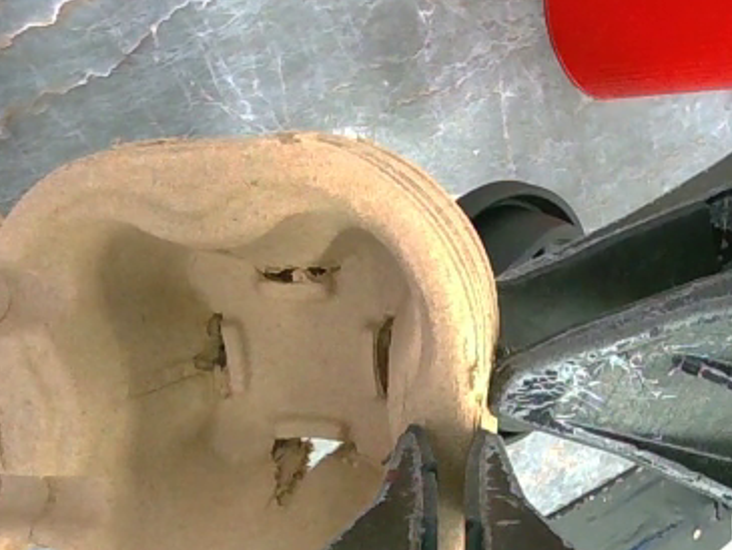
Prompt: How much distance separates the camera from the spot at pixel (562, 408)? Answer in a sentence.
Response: From where the picture was taken, the spot at pixel (562, 408) is about 14.6 cm away.

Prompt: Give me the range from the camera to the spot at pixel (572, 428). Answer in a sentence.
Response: The camera is separated from the spot at pixel (572, 428) by 14.8 cm.

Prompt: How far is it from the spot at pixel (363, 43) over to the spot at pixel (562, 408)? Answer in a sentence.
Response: Taking depth into account, the spot at pixel (363, 43) and the spot at pixel (562, 408) are 24.4 cm apart.

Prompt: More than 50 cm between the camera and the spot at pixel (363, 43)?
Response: No.

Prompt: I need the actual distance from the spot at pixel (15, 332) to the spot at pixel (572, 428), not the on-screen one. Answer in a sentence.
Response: The segment joining the spot at pixel (15, 332) and the spot at pixel (572, 428) has a length of 11.0 cm.

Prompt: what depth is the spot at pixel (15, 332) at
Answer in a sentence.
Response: From the look of it, the spot at pixel (15, 332) is 16.0 cm from the camera.

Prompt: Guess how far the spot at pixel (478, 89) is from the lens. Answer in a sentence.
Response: From the lens, the spot at pixel (478, 89) is about 39.4 cm away.

